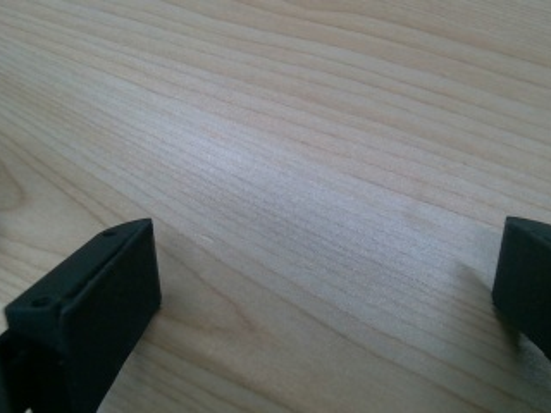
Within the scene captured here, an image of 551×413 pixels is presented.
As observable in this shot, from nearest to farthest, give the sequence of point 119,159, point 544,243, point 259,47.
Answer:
point 544,243, point 119,159, point 259,47

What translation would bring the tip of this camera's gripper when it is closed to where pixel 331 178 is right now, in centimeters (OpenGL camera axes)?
(0.4, 1.7, -0.2)

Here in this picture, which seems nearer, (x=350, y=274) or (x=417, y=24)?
(x=350, y=274)

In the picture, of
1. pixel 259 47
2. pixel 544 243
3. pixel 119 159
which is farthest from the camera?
pixel 259 47

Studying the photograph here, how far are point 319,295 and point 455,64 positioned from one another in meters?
0.100

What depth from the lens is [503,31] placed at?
5.59 inches

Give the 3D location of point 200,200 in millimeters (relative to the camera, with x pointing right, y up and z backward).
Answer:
(-22, 2, -112)

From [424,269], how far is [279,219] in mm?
42

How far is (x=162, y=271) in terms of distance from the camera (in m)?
0.103

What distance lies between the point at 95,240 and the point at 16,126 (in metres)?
0.080

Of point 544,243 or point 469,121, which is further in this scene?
point 469,121

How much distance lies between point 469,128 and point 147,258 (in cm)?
10.6

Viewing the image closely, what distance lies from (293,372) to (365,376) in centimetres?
1.7

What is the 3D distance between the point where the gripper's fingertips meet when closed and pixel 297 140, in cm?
3.2

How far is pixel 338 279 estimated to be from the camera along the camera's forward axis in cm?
9.9

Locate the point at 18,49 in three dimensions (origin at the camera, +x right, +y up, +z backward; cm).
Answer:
(-10.0, 6.1, -14.7)

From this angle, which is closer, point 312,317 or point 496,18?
point 312,317

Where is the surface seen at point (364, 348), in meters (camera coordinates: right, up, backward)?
(0.022, -0.035, -0.091)

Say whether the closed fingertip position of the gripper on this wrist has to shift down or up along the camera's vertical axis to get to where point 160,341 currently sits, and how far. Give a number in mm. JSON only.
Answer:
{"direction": "down", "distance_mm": 25}

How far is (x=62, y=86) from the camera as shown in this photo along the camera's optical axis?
137 mm

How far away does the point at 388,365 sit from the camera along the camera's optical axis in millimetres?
89

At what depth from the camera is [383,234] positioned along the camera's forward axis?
10.5 cm

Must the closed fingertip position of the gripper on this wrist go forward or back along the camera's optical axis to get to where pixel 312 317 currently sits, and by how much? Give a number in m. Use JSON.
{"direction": "back", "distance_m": 0.017}

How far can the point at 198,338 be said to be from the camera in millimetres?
94

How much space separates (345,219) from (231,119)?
5.2cm

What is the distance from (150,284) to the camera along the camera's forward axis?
3.33 inches

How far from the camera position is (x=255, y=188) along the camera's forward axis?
11.4cm
